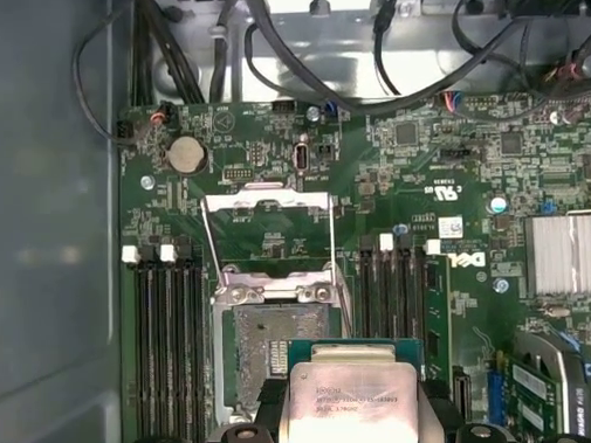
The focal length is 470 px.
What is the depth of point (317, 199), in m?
0.217
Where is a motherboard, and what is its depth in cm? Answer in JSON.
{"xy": [501, 243], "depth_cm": 25.3}
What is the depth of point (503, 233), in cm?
25.5
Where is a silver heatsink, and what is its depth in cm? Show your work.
Position in the image: (571, 248)
Edge pixels: (570, 215), (575, 292)
Apparent size = √((575 − 570)² + (292 − 215)²) = 77 px
Physical size ≈ 4.1 cm
Depth = focal length × physical size / apparent size = 470 × 4.1 / 77 = 25.0 cm
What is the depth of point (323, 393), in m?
0.153
